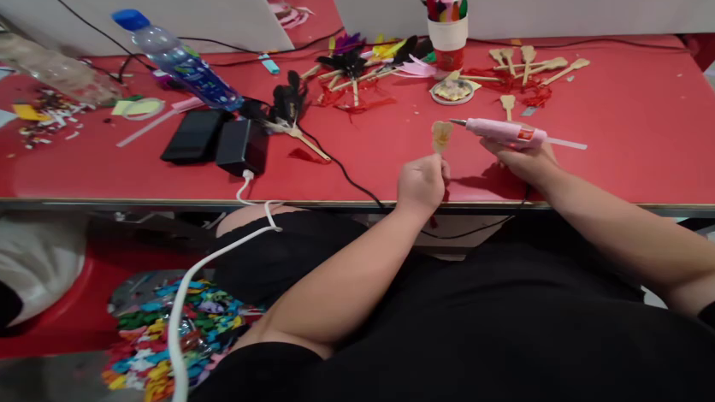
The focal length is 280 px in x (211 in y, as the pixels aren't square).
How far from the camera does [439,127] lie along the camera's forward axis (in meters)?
0.359

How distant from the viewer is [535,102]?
1.581ft

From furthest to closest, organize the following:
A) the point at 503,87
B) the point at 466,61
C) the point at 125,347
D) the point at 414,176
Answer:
the point at 125,347 > the point at 466,61 > the point at 503,87 > the point at 414,176

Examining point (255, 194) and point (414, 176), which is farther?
point (255, 194)

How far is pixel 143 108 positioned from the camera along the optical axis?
80.4cm

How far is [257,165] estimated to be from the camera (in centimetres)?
57.5

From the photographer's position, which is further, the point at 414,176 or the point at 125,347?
the point at 125,347

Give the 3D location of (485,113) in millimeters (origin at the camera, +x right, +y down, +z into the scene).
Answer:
(243, -225, 503)

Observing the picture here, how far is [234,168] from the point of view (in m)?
0.554

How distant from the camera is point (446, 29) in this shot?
0.504m

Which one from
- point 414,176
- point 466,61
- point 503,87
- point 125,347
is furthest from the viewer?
point 125,347

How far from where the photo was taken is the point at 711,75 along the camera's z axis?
1.167m

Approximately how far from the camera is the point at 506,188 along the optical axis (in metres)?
0.406

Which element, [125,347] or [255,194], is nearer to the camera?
[255,194]

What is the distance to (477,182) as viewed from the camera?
1.396ft

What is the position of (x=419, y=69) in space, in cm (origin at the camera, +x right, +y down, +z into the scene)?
(13.4, -37.2, 60.6)

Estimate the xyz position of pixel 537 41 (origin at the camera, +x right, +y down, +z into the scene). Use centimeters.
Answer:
(40.5, -49.0, 57.6)

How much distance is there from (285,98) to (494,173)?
18.82 inches

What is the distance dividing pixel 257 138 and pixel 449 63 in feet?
1.413

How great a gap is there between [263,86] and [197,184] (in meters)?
0.342

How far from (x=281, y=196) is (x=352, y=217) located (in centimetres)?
12.6

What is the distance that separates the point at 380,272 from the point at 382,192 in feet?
0.620

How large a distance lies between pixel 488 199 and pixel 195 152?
0.548 metres
